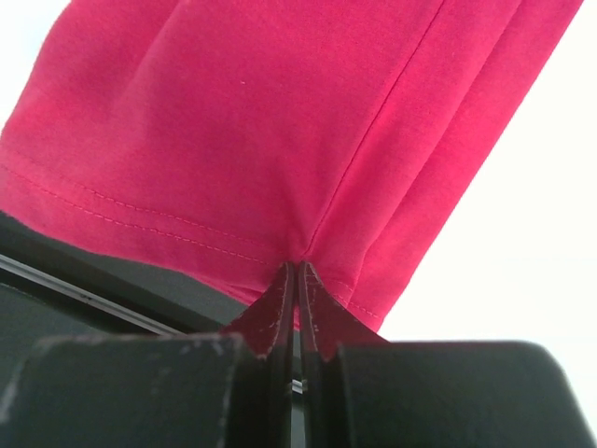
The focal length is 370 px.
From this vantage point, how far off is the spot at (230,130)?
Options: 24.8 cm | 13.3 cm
13.3 cm

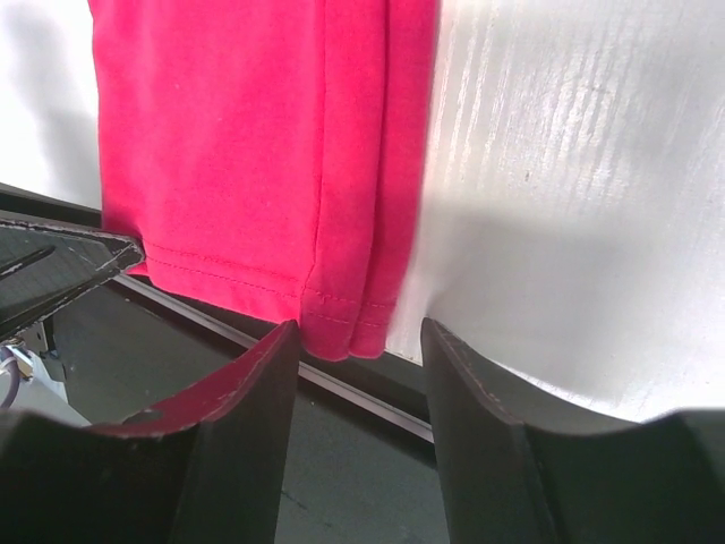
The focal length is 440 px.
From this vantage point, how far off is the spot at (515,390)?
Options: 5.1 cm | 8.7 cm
8.7 cm

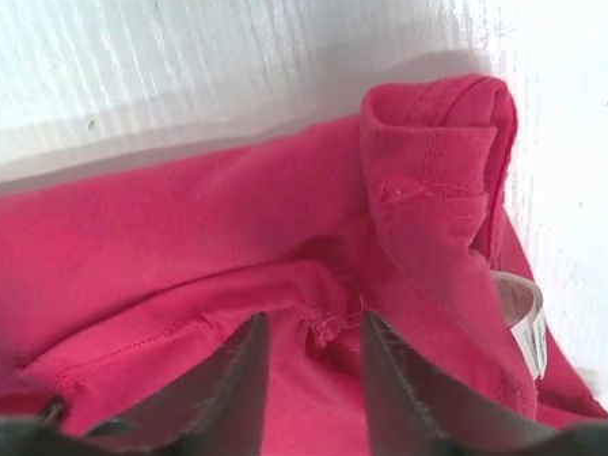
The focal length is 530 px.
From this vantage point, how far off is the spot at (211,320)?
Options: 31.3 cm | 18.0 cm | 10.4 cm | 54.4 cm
18.0 cm

